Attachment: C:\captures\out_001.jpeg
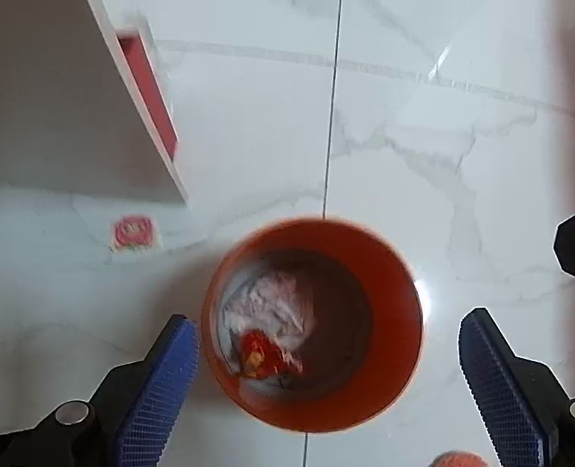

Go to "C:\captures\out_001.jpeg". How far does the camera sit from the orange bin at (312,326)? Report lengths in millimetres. 650 millimeters
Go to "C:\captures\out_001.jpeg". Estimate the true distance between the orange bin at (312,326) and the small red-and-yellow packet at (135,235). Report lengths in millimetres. 310 millimeters
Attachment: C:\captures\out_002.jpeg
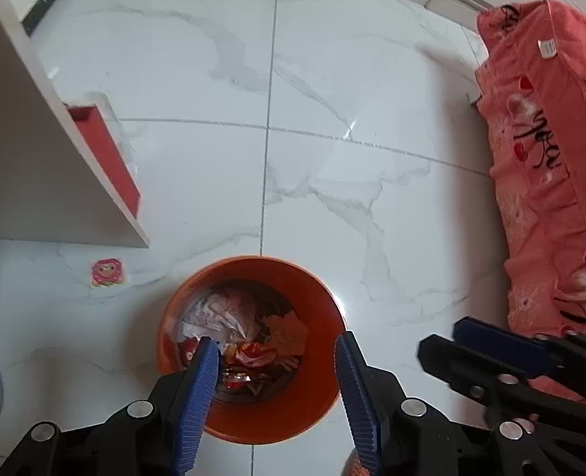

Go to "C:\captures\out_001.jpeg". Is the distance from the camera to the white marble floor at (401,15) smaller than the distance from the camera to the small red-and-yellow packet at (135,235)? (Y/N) N
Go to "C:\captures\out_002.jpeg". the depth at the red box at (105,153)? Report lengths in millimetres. 395 millimeters
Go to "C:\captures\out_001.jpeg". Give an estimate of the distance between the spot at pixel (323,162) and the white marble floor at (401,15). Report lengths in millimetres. 370 millimeters
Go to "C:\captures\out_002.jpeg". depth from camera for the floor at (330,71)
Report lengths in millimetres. 829 millimeters
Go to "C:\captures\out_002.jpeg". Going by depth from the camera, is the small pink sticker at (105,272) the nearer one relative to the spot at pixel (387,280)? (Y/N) Y
